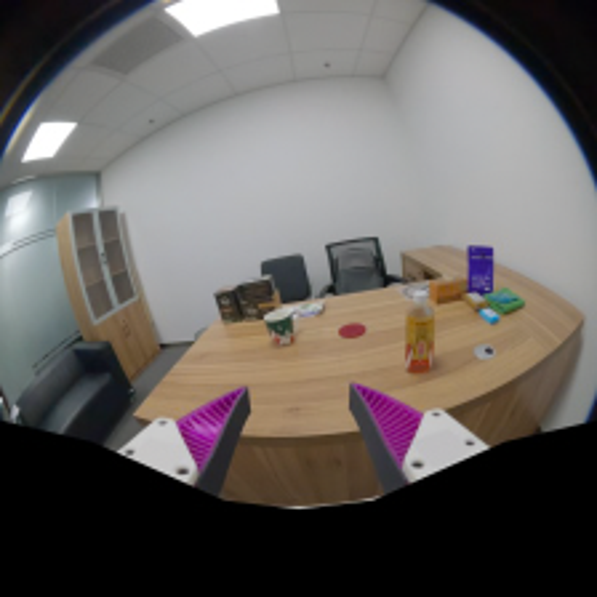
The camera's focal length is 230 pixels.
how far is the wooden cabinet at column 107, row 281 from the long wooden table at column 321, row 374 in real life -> about 2.41 m
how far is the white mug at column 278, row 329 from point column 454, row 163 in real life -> about 1.68 m
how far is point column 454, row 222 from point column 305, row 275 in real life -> about 1.32 m
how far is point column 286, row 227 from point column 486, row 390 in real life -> about 1.99 m
